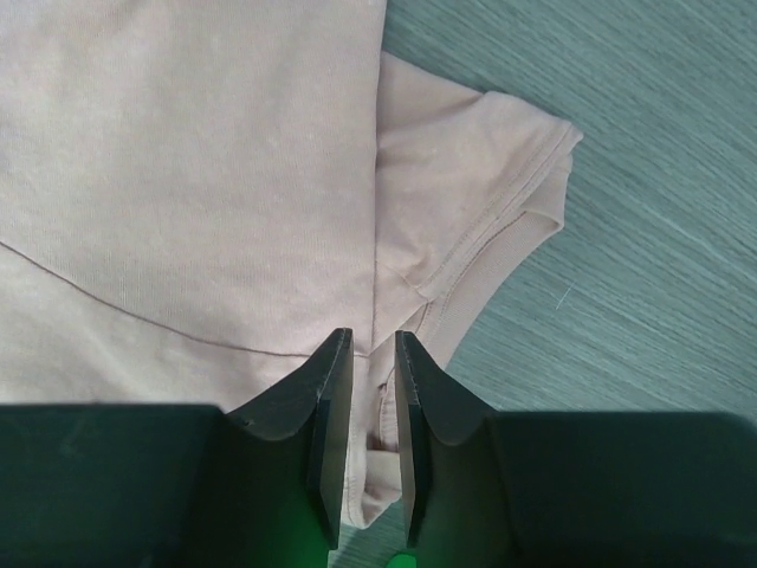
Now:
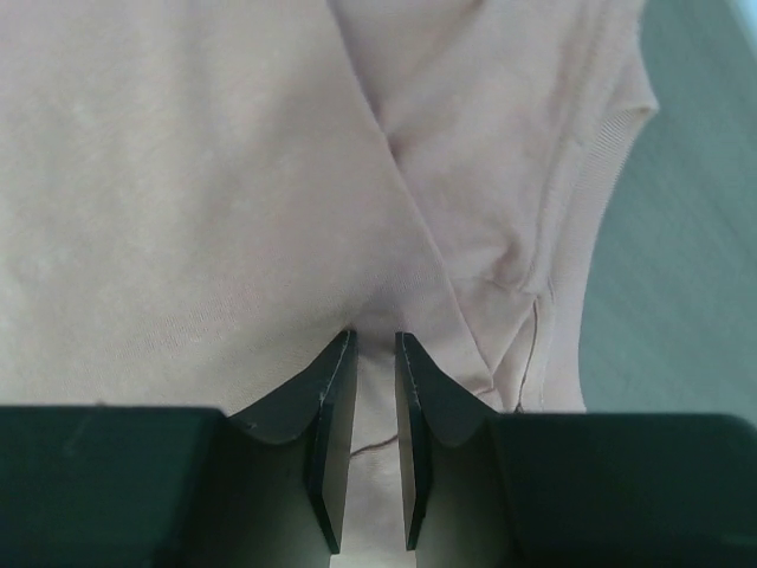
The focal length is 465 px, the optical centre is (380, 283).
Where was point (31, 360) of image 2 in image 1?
out of view
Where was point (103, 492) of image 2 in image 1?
on the gripper
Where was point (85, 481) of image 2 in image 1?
on the gripper
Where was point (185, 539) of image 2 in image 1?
on the gripper
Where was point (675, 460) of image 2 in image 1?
on the gripper
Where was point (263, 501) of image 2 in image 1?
on the gripper
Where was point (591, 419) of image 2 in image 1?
on the gripper
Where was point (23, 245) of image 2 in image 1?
out of view
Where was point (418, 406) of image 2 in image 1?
on the gripper
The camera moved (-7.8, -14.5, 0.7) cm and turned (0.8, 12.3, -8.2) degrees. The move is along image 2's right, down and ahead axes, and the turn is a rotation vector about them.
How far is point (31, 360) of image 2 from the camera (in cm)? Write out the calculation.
Same point in image 1: out of view, so can't triangulate
Estimated depth ≈ 12.4 cm
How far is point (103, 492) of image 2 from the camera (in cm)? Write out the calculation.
Same point in image 1: it moves with the camera, so can't triangulate
Estimated depth ≈ 3.1 cm
